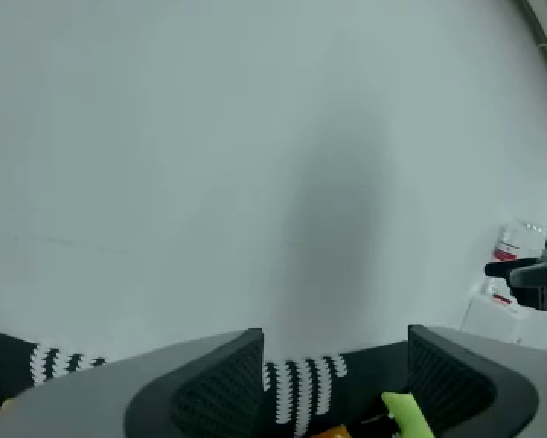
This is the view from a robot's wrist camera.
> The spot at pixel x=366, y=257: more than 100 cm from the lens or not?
No
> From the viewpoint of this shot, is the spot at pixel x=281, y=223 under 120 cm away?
Yes
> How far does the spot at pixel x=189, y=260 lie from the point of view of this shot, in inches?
Approx. 19.8 in
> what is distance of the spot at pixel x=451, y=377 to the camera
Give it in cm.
Approx. 5.0 cm
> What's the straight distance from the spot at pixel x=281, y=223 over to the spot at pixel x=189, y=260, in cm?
Approx. 21.5 cm
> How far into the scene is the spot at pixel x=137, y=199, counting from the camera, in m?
Approx. 0.456 m
